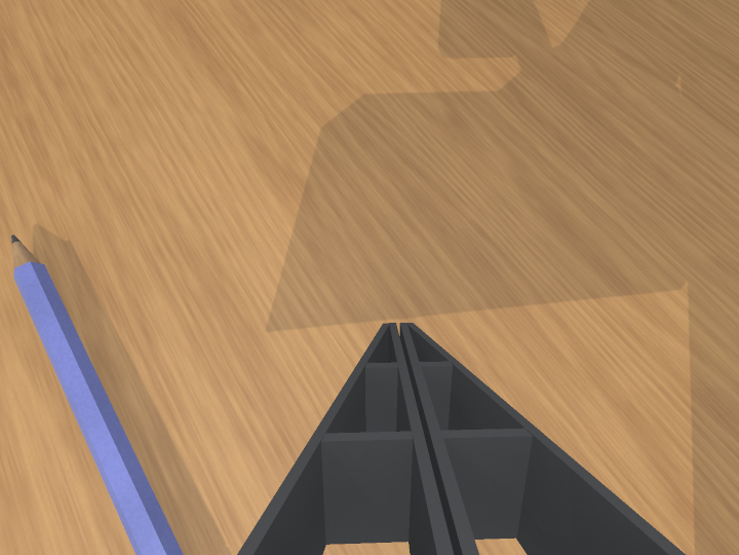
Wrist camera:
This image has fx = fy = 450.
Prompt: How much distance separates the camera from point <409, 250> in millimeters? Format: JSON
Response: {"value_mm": 141}

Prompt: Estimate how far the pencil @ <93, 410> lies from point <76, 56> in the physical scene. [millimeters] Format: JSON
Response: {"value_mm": 138}

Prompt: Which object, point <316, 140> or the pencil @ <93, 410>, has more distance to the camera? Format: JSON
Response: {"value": "point <316, 140>"}

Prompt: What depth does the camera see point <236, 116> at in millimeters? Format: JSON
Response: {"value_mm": 160}

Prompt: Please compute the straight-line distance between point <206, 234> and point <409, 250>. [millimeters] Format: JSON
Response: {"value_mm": 62}

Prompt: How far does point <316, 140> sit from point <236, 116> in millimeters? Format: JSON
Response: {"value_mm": 30}

